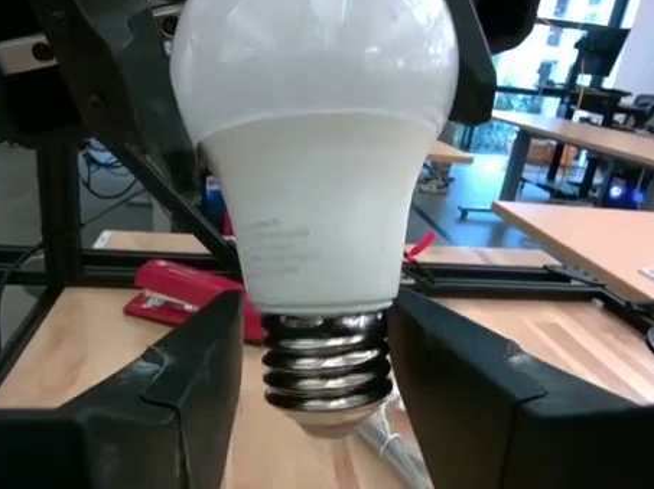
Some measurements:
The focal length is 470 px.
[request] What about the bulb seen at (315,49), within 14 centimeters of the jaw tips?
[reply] yep
